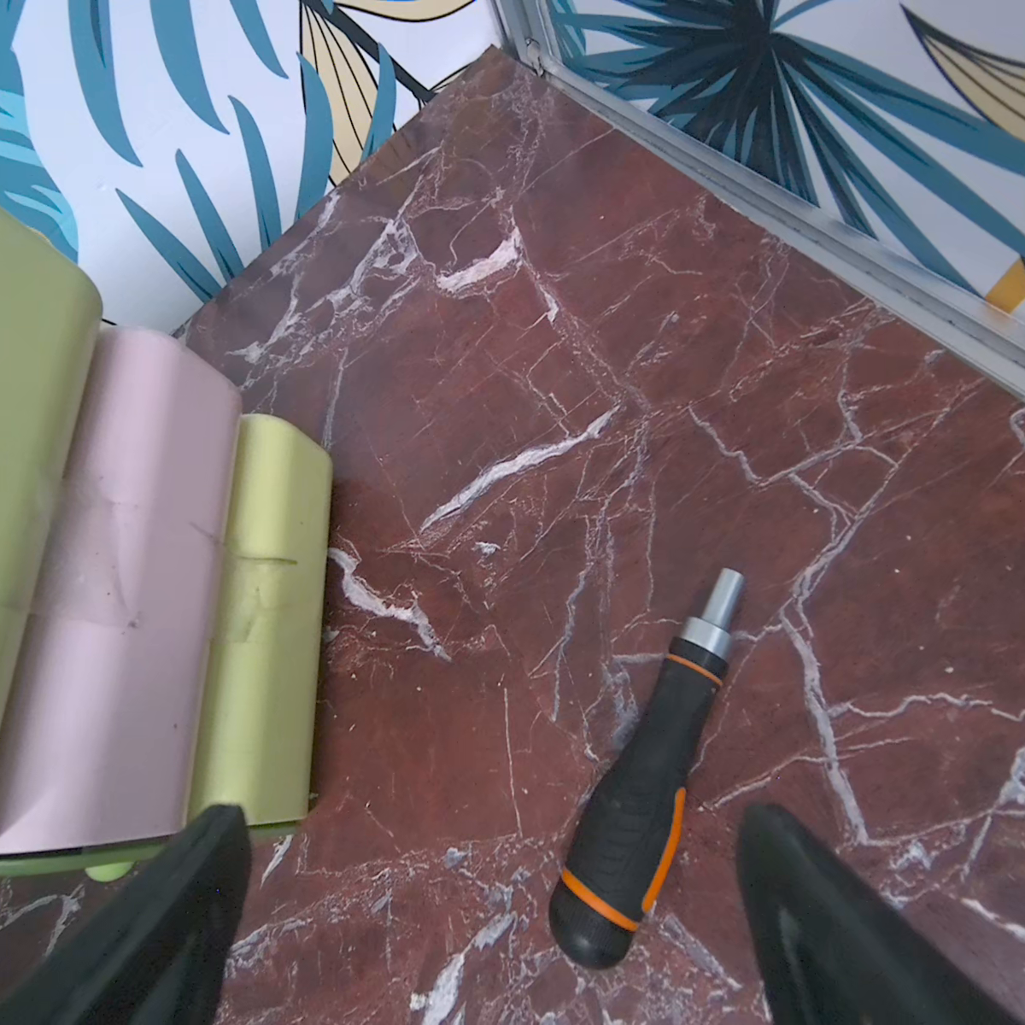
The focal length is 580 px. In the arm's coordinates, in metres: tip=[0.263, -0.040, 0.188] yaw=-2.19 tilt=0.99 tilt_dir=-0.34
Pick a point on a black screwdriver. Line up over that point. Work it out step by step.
Black screwdriver: pixel (625, 841)
Going straight down, the gripper lands at: (643, 825)
Gap right in the picture ≈ -0.006 m
Gap up in the picture ≈ -0.005 m
Picture right, in the arm's axes = (cos(yaw), sin(yaw)) = (cos(-2.19), sin(-2.19)) = (-0.580, -0.814)
Picture up, in the arm's axes = (-sin(yaw), cos(yaw)) = (0.814, -0.580)
Move = gap right × picture right + gap up × picture up = -0.006 × (-0.580, -0.814) + (-0.005) × (0.814, -0.580) = (-0.001, 0.008) m
Target = tip + move = (0.263, -0.040) + (-0.001, 0.008) = (0.262, -0.032) m
Distance to move = √((-0.001)² + 0.008²) = 0.008 m
Lined up before the move (within 0.02 m)? 0.008 < 0.02, so yes
